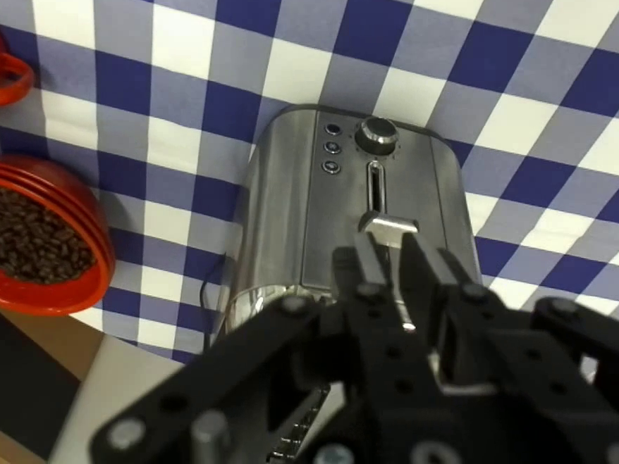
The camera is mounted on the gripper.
width of the round knob seen at (376,135) in scene = 2.7 centimeters
more distant of the round knob seen at (376,135) / the lever seen at (390,224) = the round knob
